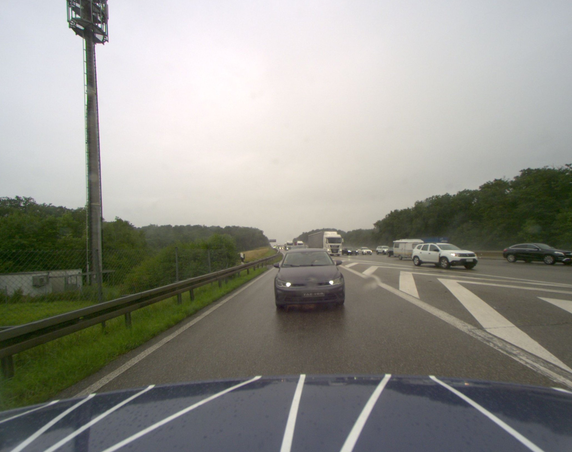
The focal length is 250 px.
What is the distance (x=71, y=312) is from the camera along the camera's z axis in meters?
21.0

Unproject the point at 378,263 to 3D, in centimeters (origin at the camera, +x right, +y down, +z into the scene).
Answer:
(767, 313, 1991)

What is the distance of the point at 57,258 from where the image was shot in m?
36.8

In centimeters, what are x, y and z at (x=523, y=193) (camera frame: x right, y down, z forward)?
(6129, -837, 6138)

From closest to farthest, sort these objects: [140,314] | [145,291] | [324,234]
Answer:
[140,314] → [145,291] → [324,234]

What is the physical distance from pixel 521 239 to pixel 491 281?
73.8 m

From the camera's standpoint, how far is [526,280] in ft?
31.3

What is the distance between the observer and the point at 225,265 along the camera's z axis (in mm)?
13277

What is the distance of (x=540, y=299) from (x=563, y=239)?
70.2 meters

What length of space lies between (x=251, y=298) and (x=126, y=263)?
4188cm

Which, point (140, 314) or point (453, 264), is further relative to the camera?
point (453, 264)

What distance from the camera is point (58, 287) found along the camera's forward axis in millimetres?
32546

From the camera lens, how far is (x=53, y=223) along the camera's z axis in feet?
128

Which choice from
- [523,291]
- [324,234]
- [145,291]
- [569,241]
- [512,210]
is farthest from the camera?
[512,210]

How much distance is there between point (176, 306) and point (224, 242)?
6.78m

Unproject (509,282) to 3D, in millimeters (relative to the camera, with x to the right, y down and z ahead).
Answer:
(8624, 2162, 8925)

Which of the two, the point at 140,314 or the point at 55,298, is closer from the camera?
the point at 140,314

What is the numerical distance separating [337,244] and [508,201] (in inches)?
2375

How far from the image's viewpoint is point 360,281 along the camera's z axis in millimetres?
10466

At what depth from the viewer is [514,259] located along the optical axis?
20.4 m

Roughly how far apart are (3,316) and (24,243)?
18020 mm

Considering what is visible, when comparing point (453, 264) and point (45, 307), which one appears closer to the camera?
point (453, 264)

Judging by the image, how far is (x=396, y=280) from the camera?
10276 mm
